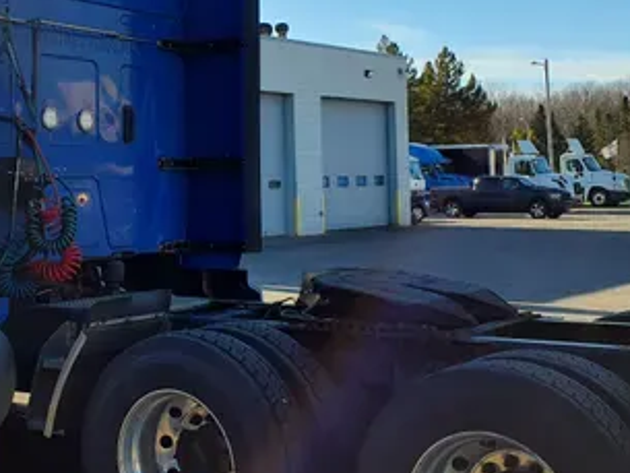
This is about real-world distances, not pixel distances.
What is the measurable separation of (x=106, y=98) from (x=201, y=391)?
2.25m

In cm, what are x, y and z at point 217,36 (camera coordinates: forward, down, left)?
(616, -119, 58)

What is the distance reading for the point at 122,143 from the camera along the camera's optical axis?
590 cm

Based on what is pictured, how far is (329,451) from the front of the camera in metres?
4.29

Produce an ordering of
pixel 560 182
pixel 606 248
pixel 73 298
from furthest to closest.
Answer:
1. pixel 560 182
2. pixel 606 248
3. pixel 73 298

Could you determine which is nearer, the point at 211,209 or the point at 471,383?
the point at 471,383

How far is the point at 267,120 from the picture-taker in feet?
92.4

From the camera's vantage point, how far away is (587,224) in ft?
116

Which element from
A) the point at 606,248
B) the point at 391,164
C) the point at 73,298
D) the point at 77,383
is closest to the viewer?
the point at 77,383

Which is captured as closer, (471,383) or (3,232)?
(471,383)

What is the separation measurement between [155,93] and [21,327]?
5.80ft

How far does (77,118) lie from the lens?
562 cm

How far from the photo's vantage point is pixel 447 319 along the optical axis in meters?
4.53

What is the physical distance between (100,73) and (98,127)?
31 cm

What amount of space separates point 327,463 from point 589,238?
24283mm

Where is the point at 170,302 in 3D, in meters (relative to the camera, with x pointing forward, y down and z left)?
(5.56, 0.35, 0.77)

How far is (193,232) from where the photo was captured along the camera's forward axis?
6.41 meters

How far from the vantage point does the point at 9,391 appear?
4865 millimetres

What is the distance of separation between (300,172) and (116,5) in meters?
23.2

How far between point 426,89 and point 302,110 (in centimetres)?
4268

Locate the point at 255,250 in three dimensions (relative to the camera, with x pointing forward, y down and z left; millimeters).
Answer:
(6394, 85, 368)

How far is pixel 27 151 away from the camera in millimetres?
5305

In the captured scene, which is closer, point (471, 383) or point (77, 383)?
point (471, 383)
